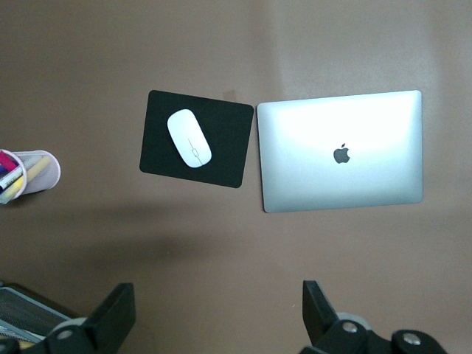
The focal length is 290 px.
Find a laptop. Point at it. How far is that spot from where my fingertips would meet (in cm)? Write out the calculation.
Where the fingertips would meet: pixel (220, 288), depth ≈ 16.4 cm
Laptop: pixel (346, 151), depth ≈ 53.8 cm
Forward = object depth - fingertip depth = 53.8 - 16.4 = 37.4 cm
Right of the fingertips ≈ 21.5 cm
Down from the fingertips ≈ -11.6 cm
Distance = sqrt(forward^2 + right^2 + down^2) = sqrt(37.4^2 + 21.5^2 + (-11.6)^2) = 44.7 cm
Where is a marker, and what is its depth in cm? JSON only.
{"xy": [12, 176], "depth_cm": 48.1}
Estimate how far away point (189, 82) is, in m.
0.544
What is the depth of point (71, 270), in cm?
59.8
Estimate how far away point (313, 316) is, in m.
0.126
